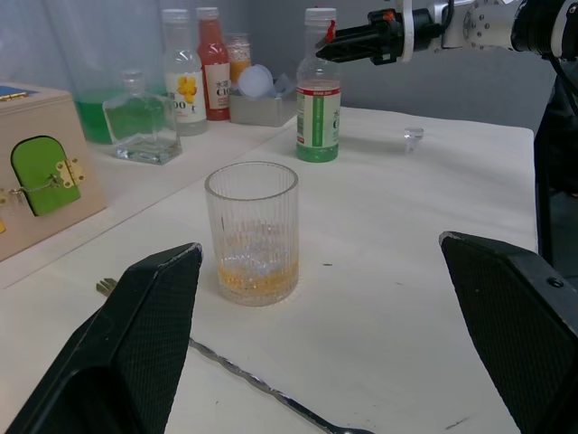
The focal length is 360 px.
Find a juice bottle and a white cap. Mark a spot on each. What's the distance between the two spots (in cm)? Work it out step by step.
Juice bottle: pixel (213, 54), depth ≈ 64.4 cm
White cap: pixel (316, 15), depth ≈ 43.1 cm
Difference in the image plane ≈ 17.8 cm
Depth difference = 64.4 - 43.1 = 21.3 cm
Straight-line distance = √(difference in the image plane² + depth difference²) = √(17.8² + 21.3²) = 27.8 cm
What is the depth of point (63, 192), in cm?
35.6
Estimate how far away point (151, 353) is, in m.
0.068
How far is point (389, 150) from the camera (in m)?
0.550
